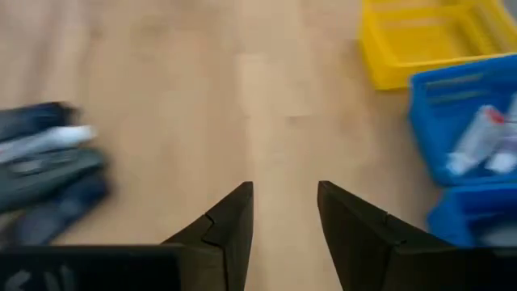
[request] From the gripper's fingertips, what is the position of the white tube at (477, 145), in cm? Axes: x right, y down, z forward.
[reply] (20.5, -2.0, 14.9)
